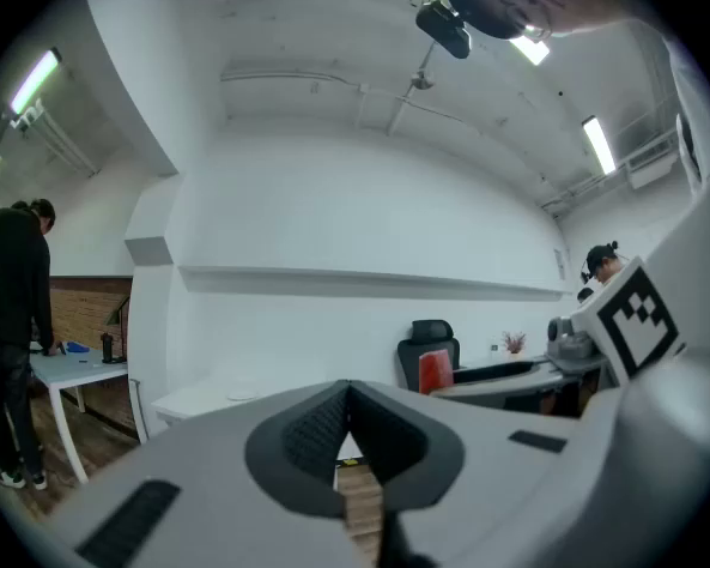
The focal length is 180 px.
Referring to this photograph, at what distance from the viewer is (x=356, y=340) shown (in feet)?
4.060

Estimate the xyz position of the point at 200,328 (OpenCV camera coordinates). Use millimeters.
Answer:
(-1069, 301, 997)

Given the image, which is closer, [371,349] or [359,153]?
[371,349]

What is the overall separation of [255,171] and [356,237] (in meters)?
0.955

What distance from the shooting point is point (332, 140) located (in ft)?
4.647

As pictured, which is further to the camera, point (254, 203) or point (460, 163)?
point (460, 163)

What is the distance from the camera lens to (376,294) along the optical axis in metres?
1.348

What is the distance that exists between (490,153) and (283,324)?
2.952 meters

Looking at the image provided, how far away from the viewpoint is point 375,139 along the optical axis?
5.074 feet

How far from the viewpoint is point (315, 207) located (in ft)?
3.997

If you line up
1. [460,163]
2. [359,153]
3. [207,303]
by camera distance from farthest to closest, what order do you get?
1. [460,163]
2. [359,153]
3. [207,303]

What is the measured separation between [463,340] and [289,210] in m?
1.794

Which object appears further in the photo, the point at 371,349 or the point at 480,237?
the point at 480,237

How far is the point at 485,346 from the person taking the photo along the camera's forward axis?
1.498 metres

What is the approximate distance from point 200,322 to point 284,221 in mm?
923

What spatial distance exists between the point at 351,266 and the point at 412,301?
0.592 metres

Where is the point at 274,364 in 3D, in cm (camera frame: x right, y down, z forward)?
(-53.4, 53.5, 107.3)

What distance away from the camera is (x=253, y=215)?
3.619 ft

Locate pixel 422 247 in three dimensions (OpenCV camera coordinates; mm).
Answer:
(521, -287, 1351)

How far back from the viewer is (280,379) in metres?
1.060

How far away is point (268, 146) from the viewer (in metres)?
1.256

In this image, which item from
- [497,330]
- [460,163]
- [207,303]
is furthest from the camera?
[460,163]

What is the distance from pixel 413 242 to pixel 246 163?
148.4 centimetres
